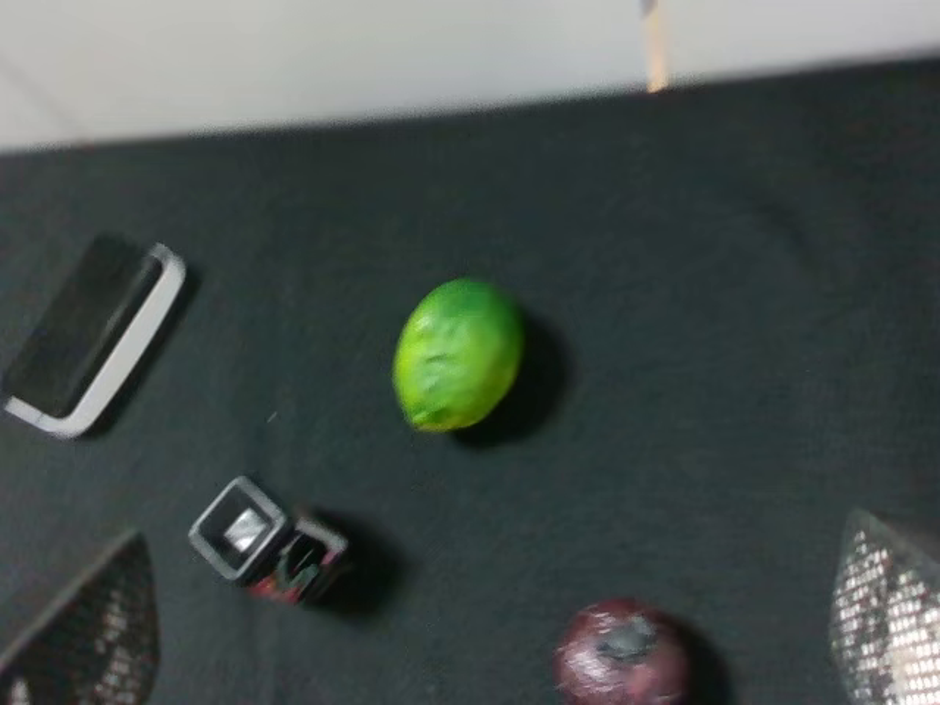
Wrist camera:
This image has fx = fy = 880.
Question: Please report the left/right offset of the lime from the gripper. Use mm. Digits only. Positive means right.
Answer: -7

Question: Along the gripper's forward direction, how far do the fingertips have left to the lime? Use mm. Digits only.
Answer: 319

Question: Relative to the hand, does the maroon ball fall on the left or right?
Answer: right

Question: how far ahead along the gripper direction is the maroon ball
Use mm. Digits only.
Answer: 208

